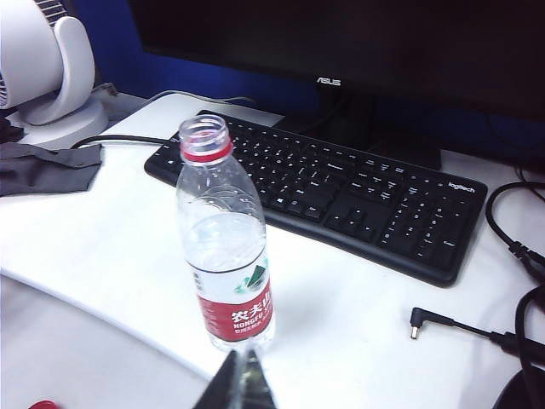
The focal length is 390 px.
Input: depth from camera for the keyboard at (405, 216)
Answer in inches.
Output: 17.4
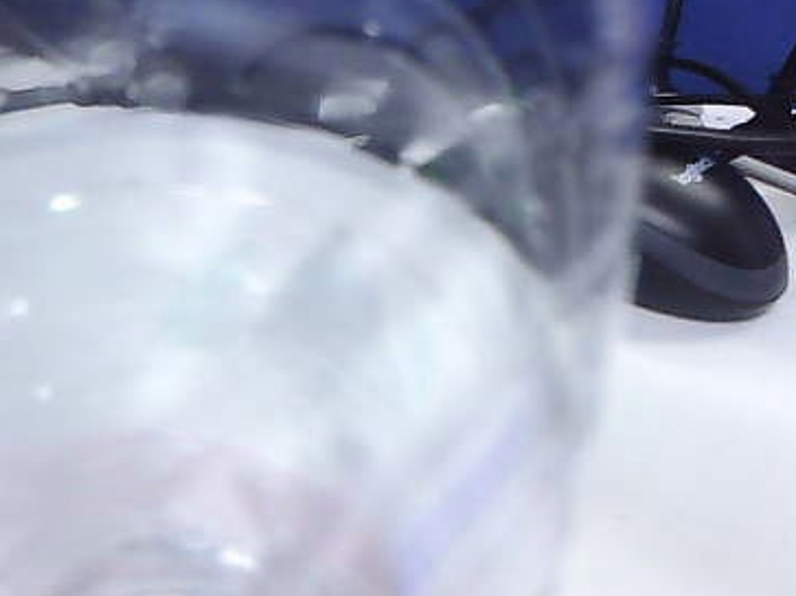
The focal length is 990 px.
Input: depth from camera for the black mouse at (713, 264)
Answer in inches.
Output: 10.4
